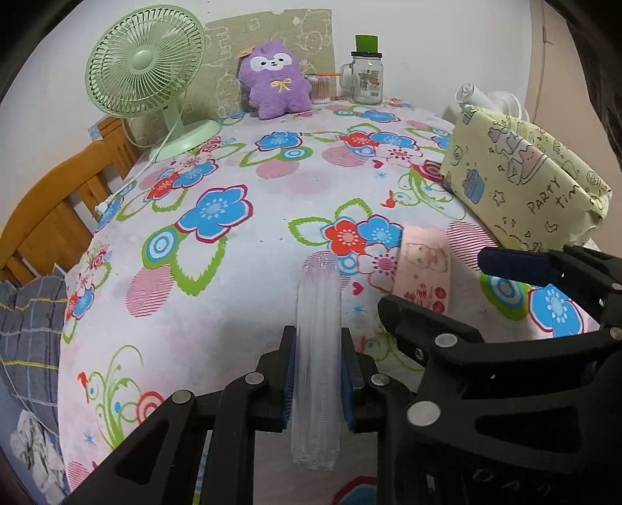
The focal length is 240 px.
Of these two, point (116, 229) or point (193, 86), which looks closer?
point (116, 229)

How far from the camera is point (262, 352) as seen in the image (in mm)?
139

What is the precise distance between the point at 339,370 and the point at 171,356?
0.12 metres

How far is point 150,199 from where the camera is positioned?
27.2 cm

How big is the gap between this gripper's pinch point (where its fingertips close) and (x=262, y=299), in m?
0.05

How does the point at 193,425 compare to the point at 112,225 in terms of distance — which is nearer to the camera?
the point at 193,425

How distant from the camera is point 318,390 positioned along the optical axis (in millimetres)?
96

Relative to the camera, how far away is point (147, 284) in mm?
178

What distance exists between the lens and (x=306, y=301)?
0.409 ft

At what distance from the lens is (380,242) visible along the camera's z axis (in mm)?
186

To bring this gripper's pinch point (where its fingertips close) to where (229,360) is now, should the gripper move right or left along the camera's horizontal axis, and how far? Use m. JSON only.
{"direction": "left", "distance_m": 0.052}

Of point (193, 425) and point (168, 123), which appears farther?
point (168, 123)

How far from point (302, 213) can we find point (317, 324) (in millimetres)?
127

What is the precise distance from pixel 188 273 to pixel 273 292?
7.9 centimetres

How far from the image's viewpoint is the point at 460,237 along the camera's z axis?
0.18 metres

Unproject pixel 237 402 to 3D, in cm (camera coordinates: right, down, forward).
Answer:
(-2.5, 4.2, 6.6)

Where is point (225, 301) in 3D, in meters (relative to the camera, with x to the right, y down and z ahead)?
(-0.063, 0.022, 0.163)

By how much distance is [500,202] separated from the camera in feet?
0.51

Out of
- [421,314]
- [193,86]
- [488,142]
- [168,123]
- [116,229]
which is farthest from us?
[193,86]

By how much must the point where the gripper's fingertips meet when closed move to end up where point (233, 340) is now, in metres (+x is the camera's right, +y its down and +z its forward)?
(-0.052, 0.010, 0.014)

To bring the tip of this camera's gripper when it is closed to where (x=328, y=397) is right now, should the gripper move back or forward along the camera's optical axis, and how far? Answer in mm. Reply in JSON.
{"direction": "back", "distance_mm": 36}

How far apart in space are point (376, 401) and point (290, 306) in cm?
9.6

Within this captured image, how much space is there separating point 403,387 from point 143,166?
21.66 inches

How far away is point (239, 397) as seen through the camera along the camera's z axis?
68mm

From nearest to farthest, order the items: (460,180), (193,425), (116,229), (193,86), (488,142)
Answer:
(193,425) → (488,142) → (460,180) → (116,229) → (193,86)

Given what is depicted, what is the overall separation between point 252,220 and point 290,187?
60 mm

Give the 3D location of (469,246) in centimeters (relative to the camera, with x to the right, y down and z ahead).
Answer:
(13.5, -2.2, 17.6)
